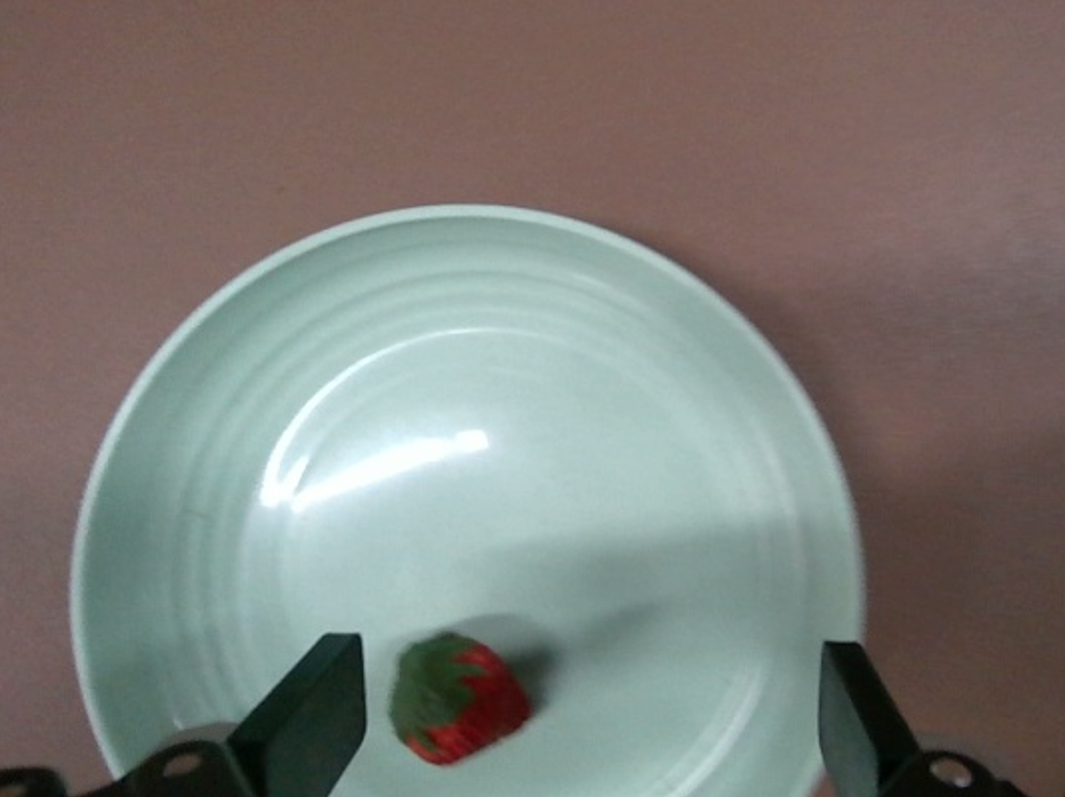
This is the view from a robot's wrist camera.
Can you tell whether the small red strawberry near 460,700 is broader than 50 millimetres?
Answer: no
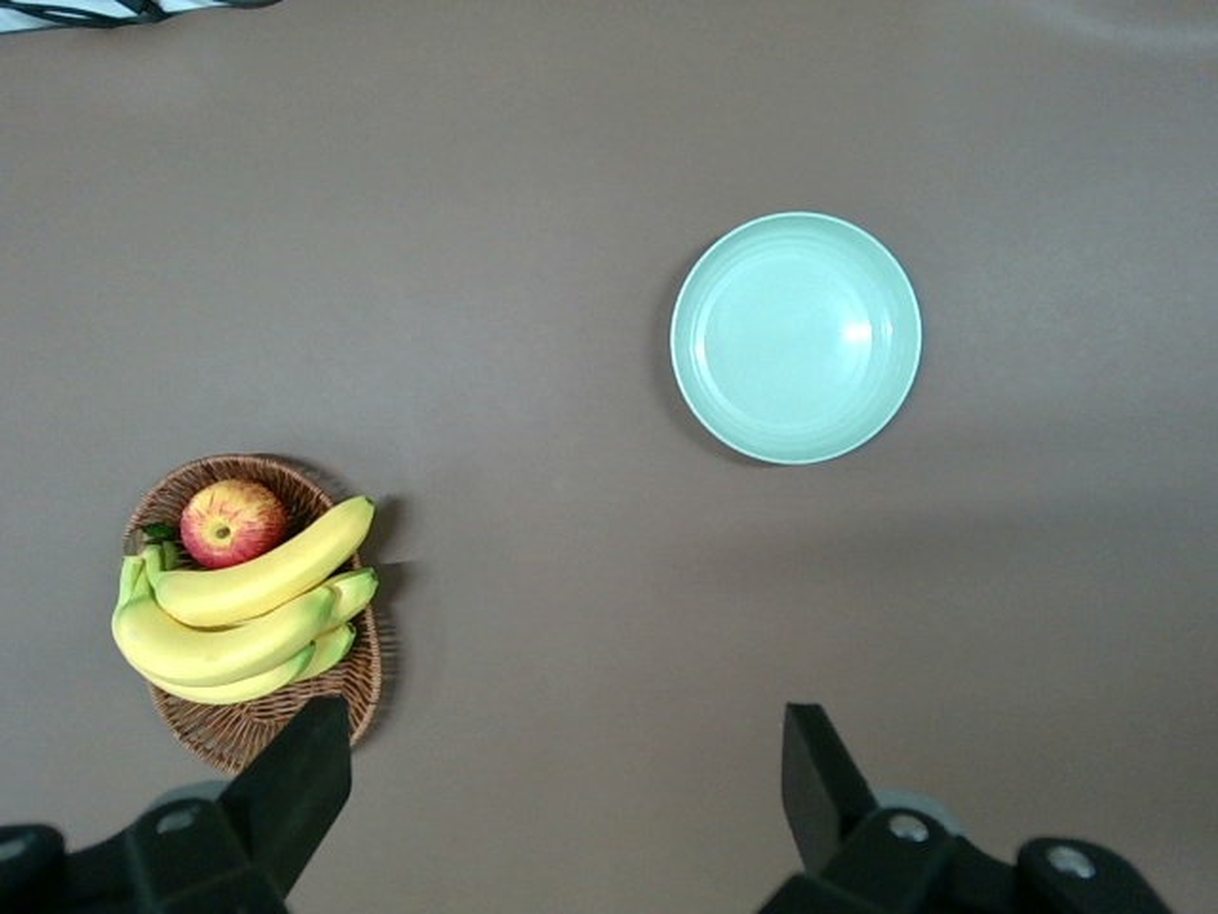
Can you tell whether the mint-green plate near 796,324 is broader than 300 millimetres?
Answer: no
